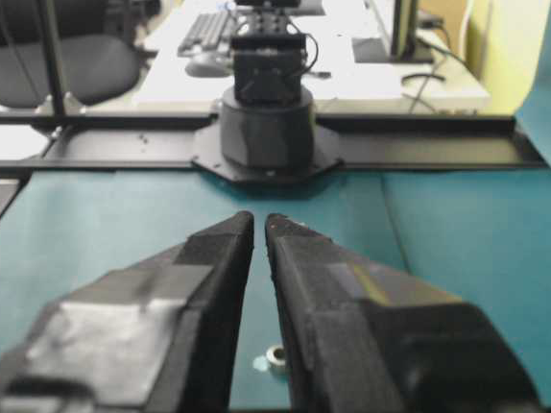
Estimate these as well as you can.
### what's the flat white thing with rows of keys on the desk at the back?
A computer keyboard.

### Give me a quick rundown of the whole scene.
Two dark gripper fingers reach in over a teal work surface, with a small pale ring lying near their tips. A black robot base is mounted on a dark rail along the far edge. Behind it there's a white desk with computer gear and a dark chair off to the left.

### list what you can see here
Gripper fingers, a small pale ring, a teal work surface, a dark rail, a black robot base, a keyboard, a mouse, a monitor's edge, cables, a white desk and a dark chair.

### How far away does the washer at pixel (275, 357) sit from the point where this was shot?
51.2 centimetres.

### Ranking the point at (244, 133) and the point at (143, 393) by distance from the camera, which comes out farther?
The point at (244, 133).

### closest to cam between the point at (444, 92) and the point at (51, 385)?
The point at (51, 385).

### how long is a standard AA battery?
About 50 mm.

